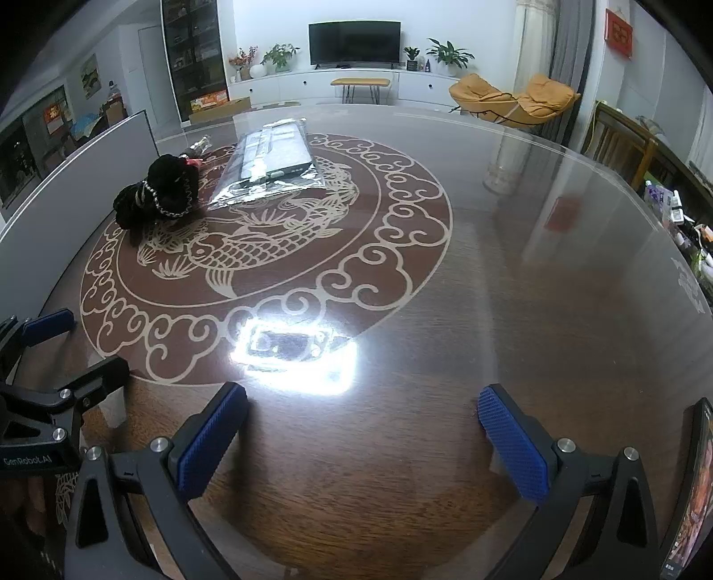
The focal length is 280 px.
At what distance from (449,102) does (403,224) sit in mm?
3148

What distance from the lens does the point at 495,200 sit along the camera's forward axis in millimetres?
229

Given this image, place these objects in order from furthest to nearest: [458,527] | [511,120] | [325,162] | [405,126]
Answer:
[511,120]
[405,126]
[325,162]
[458,527]

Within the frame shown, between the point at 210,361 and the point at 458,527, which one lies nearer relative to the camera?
the point at 458,527

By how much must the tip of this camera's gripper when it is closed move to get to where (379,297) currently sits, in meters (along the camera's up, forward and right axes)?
(0.042, 0.020, 0.009)

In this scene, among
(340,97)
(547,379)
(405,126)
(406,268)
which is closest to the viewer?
(547,379)

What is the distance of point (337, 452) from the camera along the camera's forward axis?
0.10 meters

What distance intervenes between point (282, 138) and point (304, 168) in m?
0.08

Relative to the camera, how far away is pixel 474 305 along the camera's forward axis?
147 millimetres

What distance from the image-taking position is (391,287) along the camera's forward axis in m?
0.15

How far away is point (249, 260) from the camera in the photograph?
0.545 feet

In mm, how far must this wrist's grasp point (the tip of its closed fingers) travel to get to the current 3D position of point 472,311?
72

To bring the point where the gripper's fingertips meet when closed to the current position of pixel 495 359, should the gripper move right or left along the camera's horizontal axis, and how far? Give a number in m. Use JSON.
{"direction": "right", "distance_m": 0.067}

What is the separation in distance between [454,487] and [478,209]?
0.21 metres

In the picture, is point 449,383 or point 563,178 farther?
point 563,178

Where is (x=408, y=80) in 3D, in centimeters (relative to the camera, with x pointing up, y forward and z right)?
(246.4, 218.7, 51.6)

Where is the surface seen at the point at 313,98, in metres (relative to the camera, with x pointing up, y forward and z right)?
(2.521, 2.571, -0.570)

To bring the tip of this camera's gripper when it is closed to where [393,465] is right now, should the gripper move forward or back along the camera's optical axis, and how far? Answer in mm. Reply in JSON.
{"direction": "back", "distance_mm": 32}

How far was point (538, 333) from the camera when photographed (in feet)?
0.45

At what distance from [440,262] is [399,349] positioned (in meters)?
0.07

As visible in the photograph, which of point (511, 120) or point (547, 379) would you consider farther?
point (511, 120)

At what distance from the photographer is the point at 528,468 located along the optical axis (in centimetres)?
6.1

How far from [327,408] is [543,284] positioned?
0.521 feet

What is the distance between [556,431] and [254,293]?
178 mm

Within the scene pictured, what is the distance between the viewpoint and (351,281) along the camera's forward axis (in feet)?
0.51

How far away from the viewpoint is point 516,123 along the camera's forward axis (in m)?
1.38

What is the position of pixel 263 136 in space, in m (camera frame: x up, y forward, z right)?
(0.213, 0.278, -0.120)
